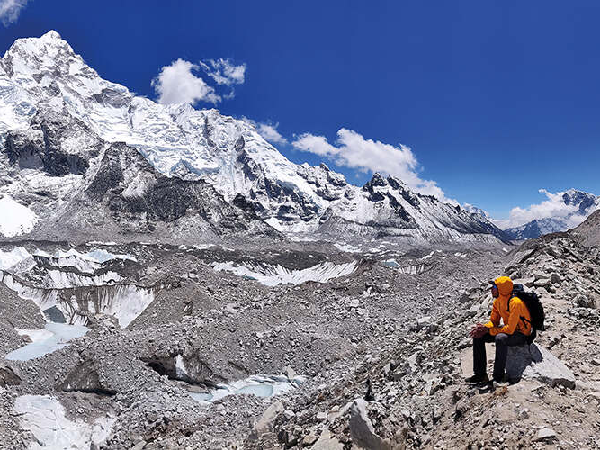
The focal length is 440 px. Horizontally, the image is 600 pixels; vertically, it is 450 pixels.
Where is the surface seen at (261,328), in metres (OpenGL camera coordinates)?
(-2.62, -7.06, -29.79)

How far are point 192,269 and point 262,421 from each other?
4023 centimetres

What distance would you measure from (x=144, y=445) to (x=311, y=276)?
61.2 metres

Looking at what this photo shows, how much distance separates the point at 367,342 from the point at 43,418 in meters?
18.7

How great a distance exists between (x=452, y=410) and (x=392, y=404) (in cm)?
172

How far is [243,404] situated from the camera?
2142 cm

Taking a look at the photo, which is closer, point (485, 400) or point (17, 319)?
point (485, 400)

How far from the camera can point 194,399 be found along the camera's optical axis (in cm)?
2327

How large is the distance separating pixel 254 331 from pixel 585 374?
2242cm

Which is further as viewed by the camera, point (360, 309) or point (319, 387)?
point (360, 309)

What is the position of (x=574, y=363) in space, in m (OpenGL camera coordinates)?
(5.71, -2.88, -9.05)

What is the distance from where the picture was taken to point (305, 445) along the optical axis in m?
9.98

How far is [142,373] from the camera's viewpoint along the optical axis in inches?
957

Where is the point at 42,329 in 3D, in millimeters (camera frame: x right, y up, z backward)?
(-23487, -9593, -40458)

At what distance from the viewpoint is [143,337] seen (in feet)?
89.2

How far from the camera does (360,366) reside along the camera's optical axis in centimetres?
2131

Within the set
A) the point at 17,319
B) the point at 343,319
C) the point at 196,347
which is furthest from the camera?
the point at 17,319

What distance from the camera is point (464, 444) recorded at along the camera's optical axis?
716cm

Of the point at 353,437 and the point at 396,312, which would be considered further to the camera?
the point at 396,312

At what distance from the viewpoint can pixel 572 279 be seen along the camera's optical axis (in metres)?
15.2

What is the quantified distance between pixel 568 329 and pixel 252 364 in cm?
1953

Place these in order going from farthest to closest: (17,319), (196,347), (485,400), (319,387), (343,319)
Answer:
(17,319), (343,319), (196,347), (319,387), (485,400)

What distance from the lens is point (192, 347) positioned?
1023 inches
